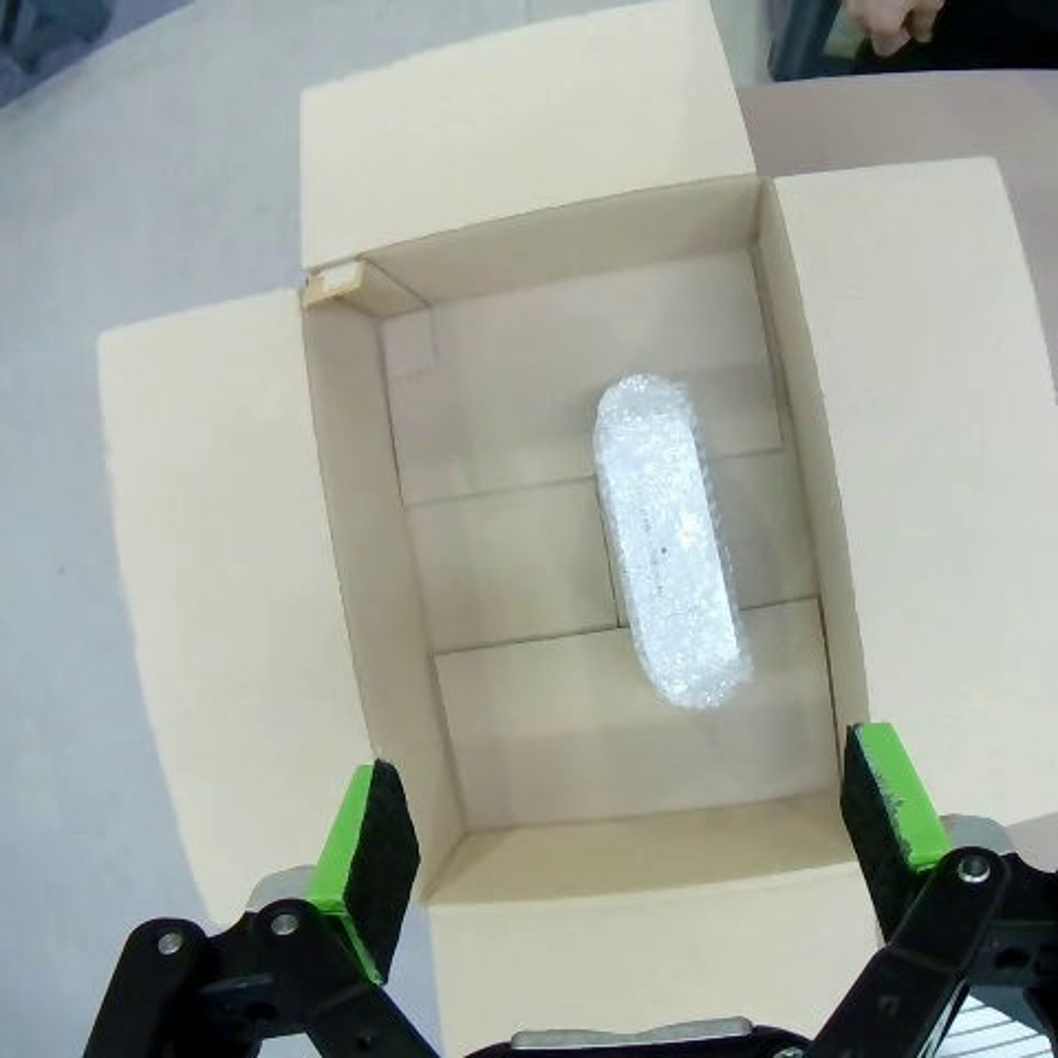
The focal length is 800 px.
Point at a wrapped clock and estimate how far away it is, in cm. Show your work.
Location: (666, 538)
Opposite edges: (630, 378), (702, 707)
Size in pixels = √((702 - 630)² + (707 - 378)²) = 337 px
Actual size ≈ 17.6 cm
Distance = focal length × actual size / size in pixels = 800 × 17.6 / 337 = 41.8 cm
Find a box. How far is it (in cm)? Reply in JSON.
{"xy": [228, 576], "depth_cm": 39.0}
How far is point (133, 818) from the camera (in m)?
1.51
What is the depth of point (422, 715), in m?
0.47
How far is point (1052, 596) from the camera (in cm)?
34.5
